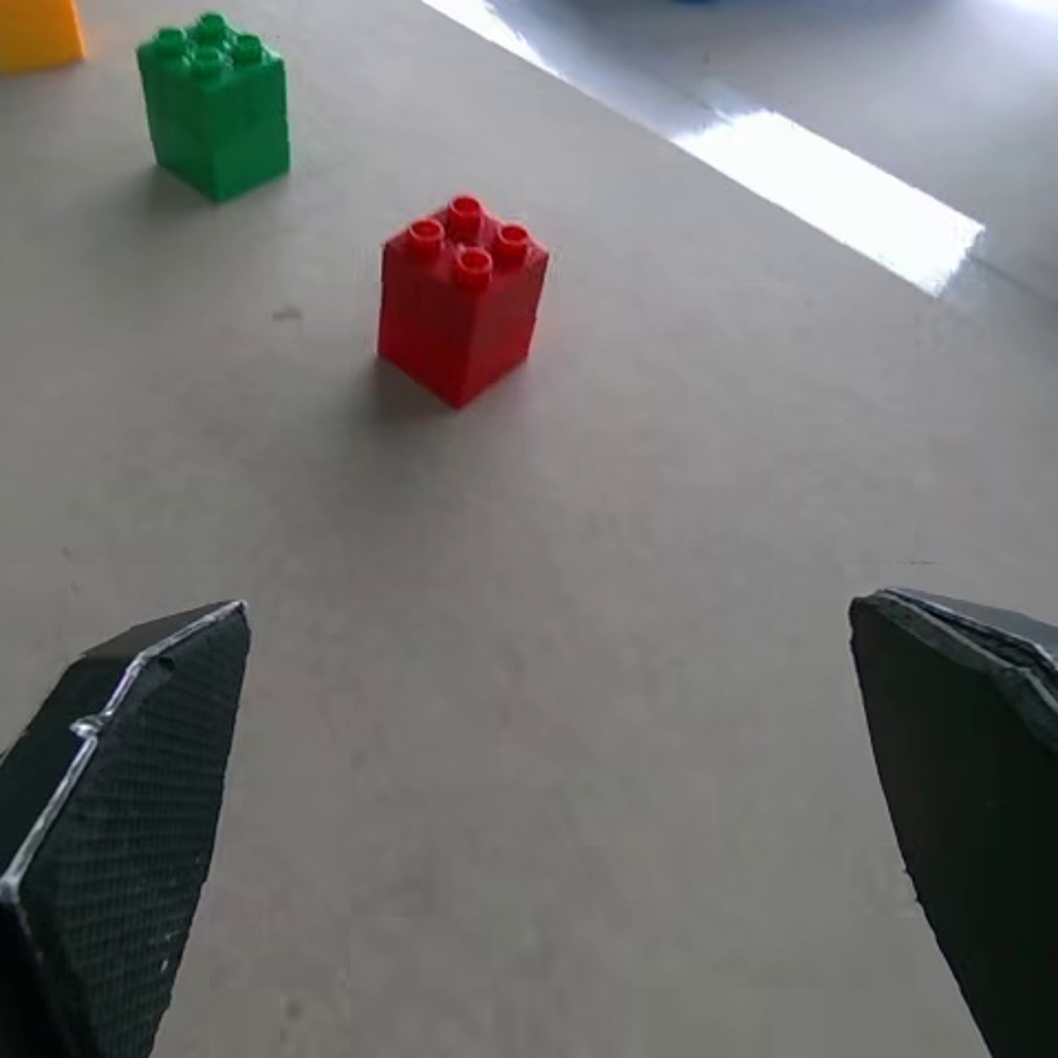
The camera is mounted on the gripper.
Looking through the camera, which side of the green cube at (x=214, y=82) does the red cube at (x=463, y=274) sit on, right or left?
right

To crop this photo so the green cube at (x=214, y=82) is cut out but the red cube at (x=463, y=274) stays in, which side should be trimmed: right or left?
left

